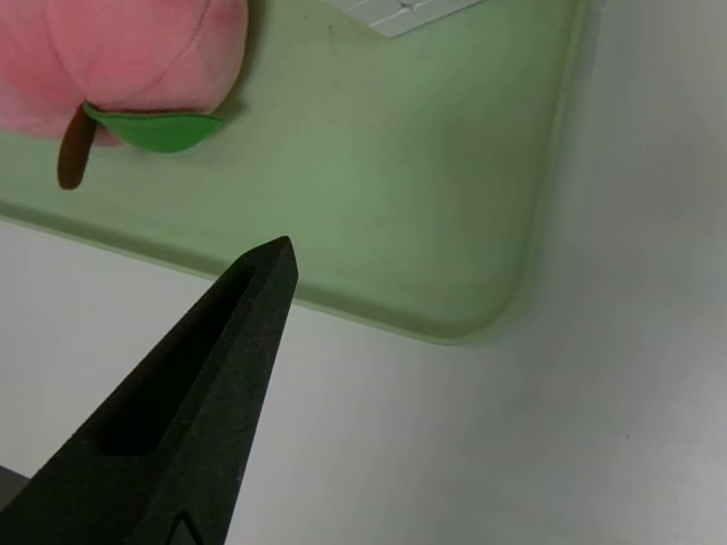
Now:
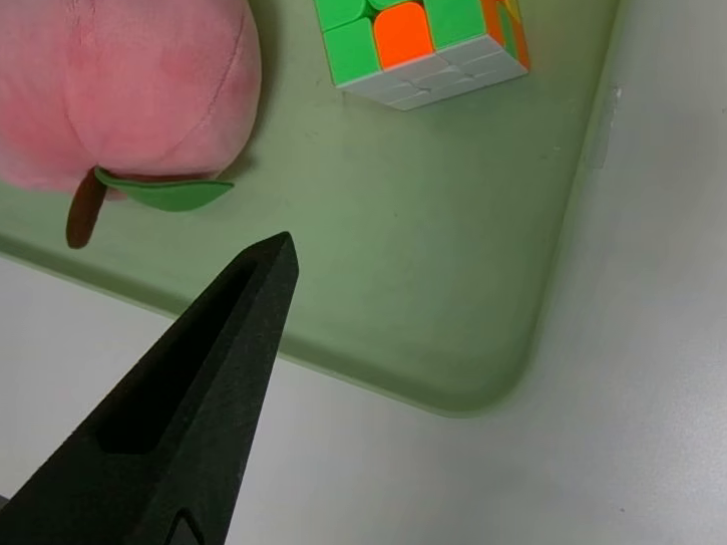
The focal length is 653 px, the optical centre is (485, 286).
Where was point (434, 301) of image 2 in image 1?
[427, 229]
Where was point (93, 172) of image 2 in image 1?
[82, 108]
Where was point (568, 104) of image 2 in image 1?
[552, 17]
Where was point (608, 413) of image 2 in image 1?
[608, 330]
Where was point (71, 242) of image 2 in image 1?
[63, 182]
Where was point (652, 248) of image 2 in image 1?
[644, 155]
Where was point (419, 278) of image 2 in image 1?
[411, 207]
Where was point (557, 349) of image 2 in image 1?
[553, 268]
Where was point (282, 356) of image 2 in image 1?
hidden
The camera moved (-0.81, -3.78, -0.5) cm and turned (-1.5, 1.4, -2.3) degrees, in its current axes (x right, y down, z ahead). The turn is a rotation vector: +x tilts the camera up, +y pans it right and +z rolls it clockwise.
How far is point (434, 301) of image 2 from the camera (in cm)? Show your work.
In image 1: (427, 229)
Lens distortion: small
Without the rotation = (427, 229) rotated by (1.5, -1.4, 2.3) degrees = (413, 209)
Parallax in y = 209 - 301 = -92 px
Pixels from centre = 209 - 286 = -77 px
Depth = (focal length * move down - pixels from centre * move ahead) / parallax = (653 * (-3.78) - (-77) * (-0.5)) / (-92) = (-2468.34 - 38.5) / (-92) = -2506.84 / (-92) = 27.2 cm
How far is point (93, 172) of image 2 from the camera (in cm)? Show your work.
In image 1: (82, 108)
Lens distortion: small
Without the rotation = (82, 108) rotated by (1.5, -1.4, 2.3) degrees = (64, 70)
Parallax in y = 70 - 172 = -102 px
Pixels from centre = 70 - 286 = -216 px
Depth = (focal length * move down - pixels from centre * move ahead) / parallax = (653 * (-3.78) - (-216) * (-0.5)) / (-102) = (-2468.34 - 108) / (-102) = -2576.34 / (-102) = 25.3 cm
